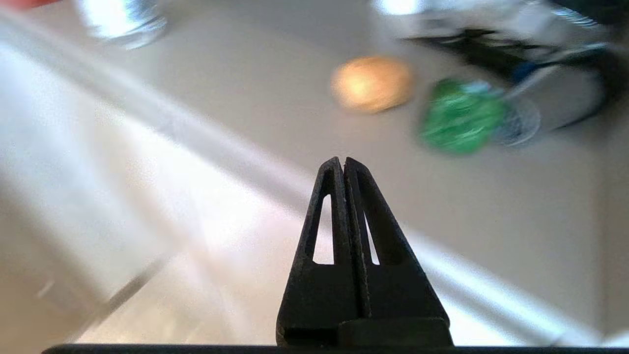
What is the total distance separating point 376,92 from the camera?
0.349 metres

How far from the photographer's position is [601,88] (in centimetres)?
34.5

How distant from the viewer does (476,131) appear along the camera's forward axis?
0.997ft

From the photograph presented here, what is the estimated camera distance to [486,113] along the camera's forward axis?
0.295 metres

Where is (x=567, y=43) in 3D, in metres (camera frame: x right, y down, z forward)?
(0.383, -0.205, 0.478)

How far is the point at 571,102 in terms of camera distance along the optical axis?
0.337 m

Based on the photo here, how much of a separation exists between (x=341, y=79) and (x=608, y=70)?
29.5 cm

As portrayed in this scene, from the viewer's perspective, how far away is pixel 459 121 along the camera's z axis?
303mm

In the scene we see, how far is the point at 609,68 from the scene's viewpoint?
1.148ft

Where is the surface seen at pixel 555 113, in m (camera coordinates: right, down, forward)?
(0.252, -0.068, 0.332)

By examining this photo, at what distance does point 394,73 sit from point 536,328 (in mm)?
268

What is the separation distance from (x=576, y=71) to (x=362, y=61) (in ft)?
0.774

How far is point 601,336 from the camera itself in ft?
0.693

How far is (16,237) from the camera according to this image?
851 millimetres

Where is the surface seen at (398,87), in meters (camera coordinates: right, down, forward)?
(0.092, -0.102, 0.356)
